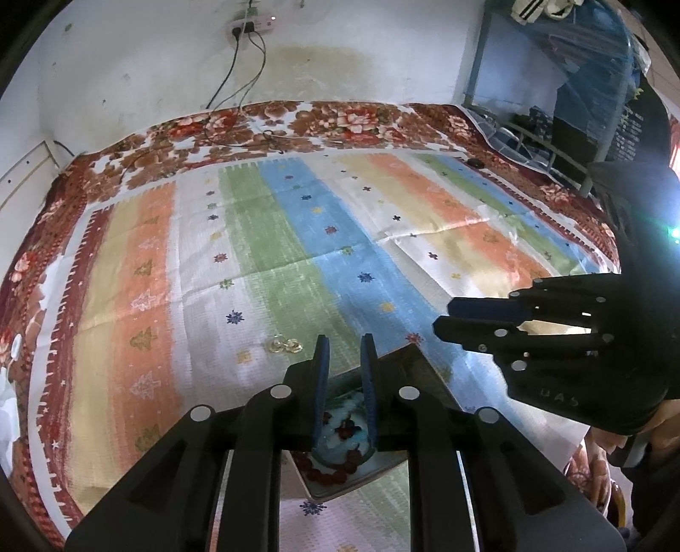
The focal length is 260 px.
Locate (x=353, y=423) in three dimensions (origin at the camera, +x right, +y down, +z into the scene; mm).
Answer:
(9, 135, 219)

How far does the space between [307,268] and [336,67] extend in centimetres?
102.0

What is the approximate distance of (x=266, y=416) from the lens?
0.062 meters

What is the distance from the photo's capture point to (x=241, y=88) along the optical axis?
0.780 m

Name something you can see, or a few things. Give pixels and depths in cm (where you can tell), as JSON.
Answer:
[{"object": "floral blanket", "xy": [298, 119], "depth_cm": 83.8}, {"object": "striped cloth", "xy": [298, 238], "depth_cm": 42.3}, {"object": "blue metal rack", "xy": [553, 85]}]

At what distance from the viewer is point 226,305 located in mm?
316

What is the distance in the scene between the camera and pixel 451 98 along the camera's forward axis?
1136 millimetres

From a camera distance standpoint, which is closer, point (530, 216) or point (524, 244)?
point (524, 244)

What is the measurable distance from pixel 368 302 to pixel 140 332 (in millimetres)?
314

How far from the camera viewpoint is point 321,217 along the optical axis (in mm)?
469

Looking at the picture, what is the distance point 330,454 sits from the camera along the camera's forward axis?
0.203m

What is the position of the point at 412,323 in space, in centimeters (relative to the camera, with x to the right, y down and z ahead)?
(8.8, 5.6, 32.8)

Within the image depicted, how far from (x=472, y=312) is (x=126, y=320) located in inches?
15.93

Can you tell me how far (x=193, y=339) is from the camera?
0.273m

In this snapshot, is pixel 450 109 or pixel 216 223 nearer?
pixel 216 223

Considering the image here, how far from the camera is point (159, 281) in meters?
0.322

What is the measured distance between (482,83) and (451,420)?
172.4cm

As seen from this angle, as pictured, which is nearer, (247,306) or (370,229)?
(247,306)
